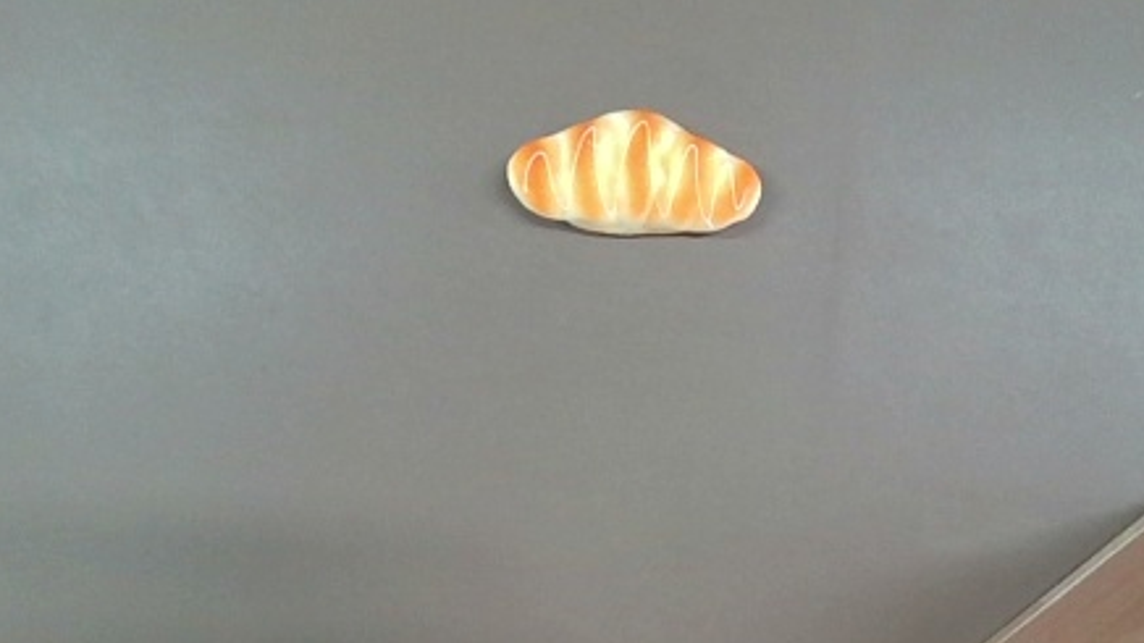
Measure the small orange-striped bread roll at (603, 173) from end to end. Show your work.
True span ≈ 12.9 cm
Opposite edges: (507, 173), (754, 173)
Span in pixels = 754 − 507 = 247 px
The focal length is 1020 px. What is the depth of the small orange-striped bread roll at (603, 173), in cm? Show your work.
Depth = focal length × true span / span in pixels = 1020 × 12.9 / 247 = 53.3 cm
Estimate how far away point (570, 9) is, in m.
0.551
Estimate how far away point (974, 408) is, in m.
0.566
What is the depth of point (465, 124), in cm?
55.6
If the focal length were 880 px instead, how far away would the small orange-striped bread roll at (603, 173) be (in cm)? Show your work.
Depth = focal length × true span / span in pixels = 880 × 12.9 / 247 = 46.0 cm
